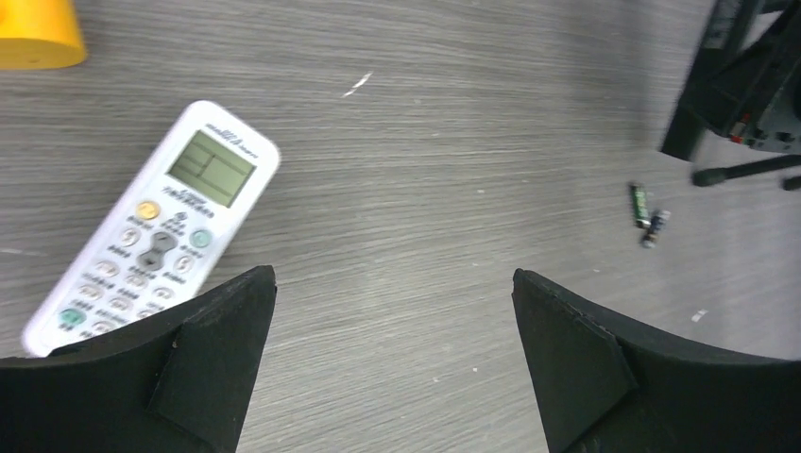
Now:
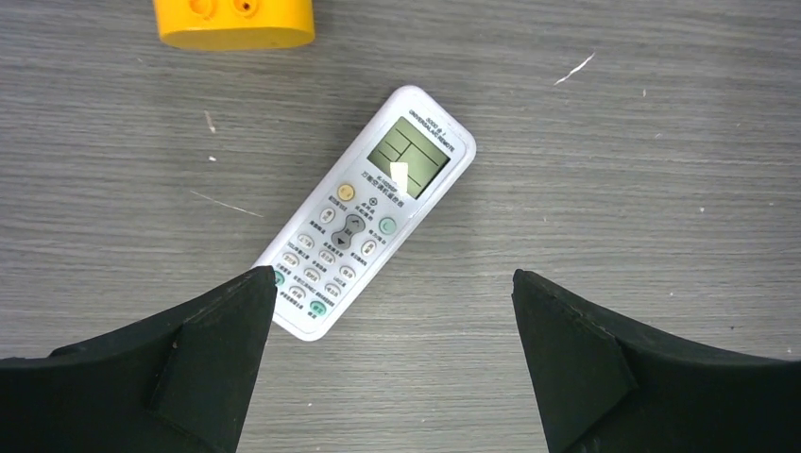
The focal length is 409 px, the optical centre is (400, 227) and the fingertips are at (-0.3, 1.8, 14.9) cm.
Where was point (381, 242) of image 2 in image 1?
[196, 257]
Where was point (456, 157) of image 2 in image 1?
[262, 164]
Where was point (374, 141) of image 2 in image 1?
[172, 155]
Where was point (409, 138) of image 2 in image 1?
[209, 150]
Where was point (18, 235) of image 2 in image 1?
out of view
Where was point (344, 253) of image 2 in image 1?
[156, 274]
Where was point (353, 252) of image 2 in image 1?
[167, 272]
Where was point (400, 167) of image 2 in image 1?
[204, 179]
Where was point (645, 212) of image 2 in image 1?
[440, 199]
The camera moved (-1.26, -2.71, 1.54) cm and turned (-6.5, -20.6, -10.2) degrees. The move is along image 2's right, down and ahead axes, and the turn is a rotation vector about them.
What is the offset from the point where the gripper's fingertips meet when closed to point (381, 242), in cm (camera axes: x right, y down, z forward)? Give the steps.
Same point in image 1: (196, 257)
Lens distortion: small
Corrected for the turn = (196, 257) rotated by (6.5, 20.6, 10.2) degrees = (359, 189)
Parallax in y = 189 - 242 = -53 px
Pixels from centre = 189 - 227 = -38 px
Depth = (focal length * move down - pixels from centre * move ahead) / parallax = (409 * (-2.71) - (-38) * 1.54) / (-53) = (-1108.39 - (-58.52)) / (-53) = -1049.87 / (-53) = 19.8 cm
Right of the camera = (x - centre x) * depth / focal length = (381 - 400) * 19.8 / 409 = -0.9 cm
Down from the camera = (y - centre y) * depth / focal length = (242 - 227) * 19.8 / 409 = 0.7 cm
From the fingertips = (right, down, depth) - fingertips = (-0.9, 0.7, 19.8) - (-0.3, 1.8, 14.9) = (-0.6, -1.1, 4.9) cm
Between the fingers? no
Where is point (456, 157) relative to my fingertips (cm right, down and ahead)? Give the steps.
Same point in image 1: (262, 164)
Lens distortion: small
Corrected for the turn = (262, 164) rotated by (6.5, 20.6, 10.2) degrees = (429, 109)
Parallax in y = 109 - 157 = -48 px
Pixels from centre = 109 - 227 = -118 px
Depth = (focal length * move down - pixels from centre * move ahead) / parallax = (409 * (-2.71) - (-118) * 1.54) / (-48) = (-1108.39 - (-181.72)) / (-48) = -926.67 / (-48) = 19.3 cm
Right of the camera = (x - centre x) * depth / focal length = (456 - 400) * 19.3 / 409 = 2.6 cm
Down from the camera = (y - centre y) * depth / focal length = (157 - 227) * 19.3 / 409 = -3.3 cm
From the fingertips = (right, down, depth) - fingertips = (2.6, -3.3, 19.3) - (-0.3, 1.8, 14.9) = (2.9, -5.1, 4.4) cm
Between the fingers? no
